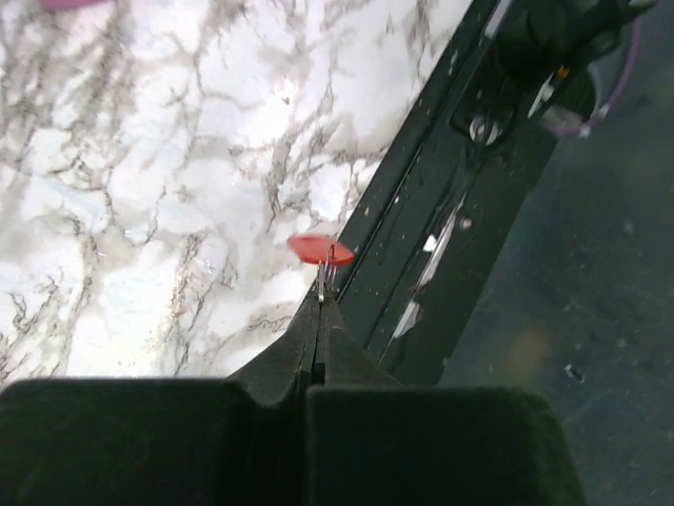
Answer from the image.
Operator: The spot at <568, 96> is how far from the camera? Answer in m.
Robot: 0.448 metres from the camera.
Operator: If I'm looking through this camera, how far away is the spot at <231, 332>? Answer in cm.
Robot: Looks like 37.4 centimetres.
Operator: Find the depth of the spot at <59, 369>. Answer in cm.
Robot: Depth: 34.7 centimetres.
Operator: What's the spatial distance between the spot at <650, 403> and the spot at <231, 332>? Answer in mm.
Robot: Estimated: 453 millimetres.
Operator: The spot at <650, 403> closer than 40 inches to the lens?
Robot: Yes.
